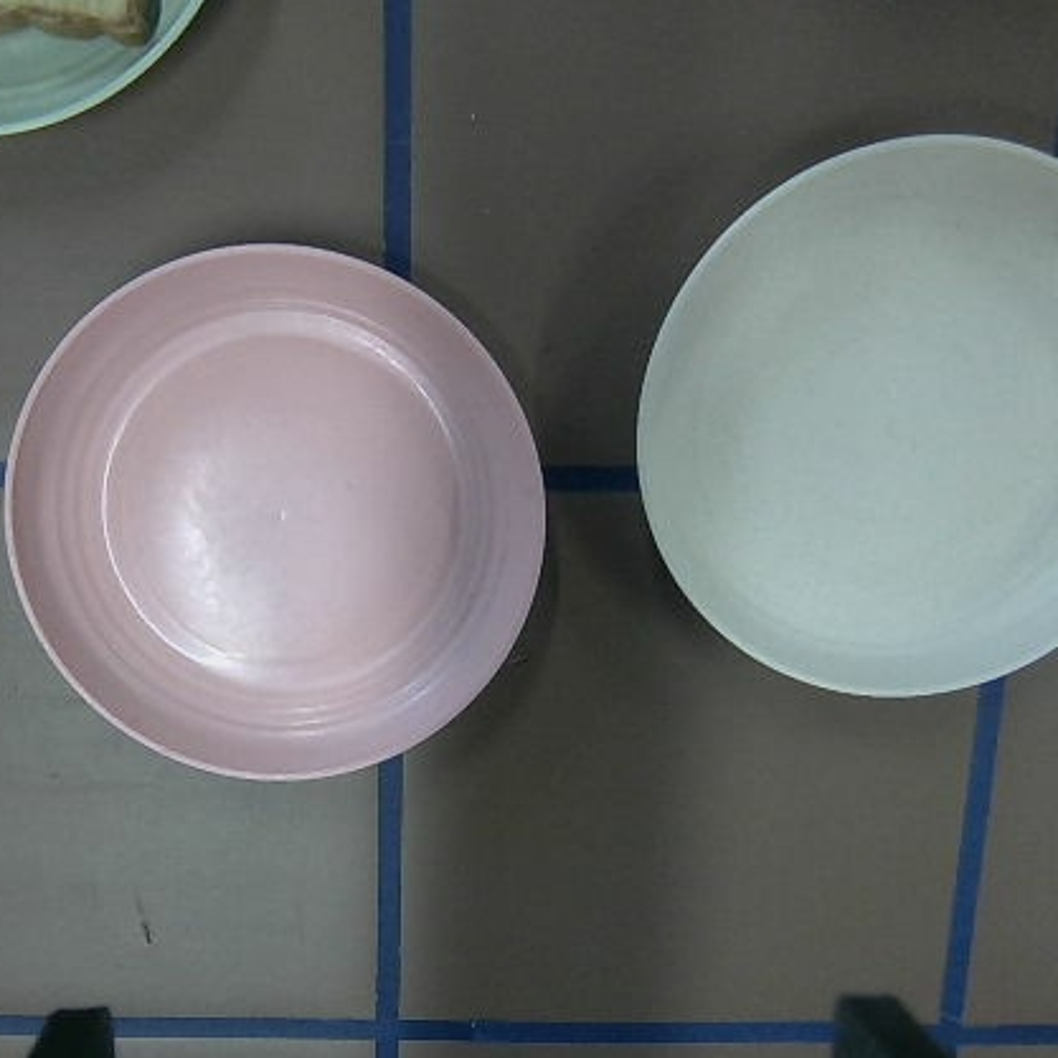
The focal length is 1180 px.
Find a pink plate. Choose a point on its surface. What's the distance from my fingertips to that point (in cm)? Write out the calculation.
Where the fingertips would meet: pixel (465, 1028), depth ~ 16.0 cm
Pink plate: pixel (272, 508), depth ~ 45.8 cm
Forward = object depth - fingertip depth = 45.8 - 16.0 = 29.8 cm
Right of the fingertips ~ -5.2 cm
Down from the fingertips ~ -9.5 cm
Distance = sqrt(forward**2 + right**2 + down**2) = sqrt(29.8**2 + (-5.2)**2 + (-9.5)**2) = 31.7 cm
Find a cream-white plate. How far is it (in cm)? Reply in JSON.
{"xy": [912, 412], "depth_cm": 44.1}
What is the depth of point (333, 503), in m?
0.457
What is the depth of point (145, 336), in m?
0.434
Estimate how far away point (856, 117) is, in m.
0.425
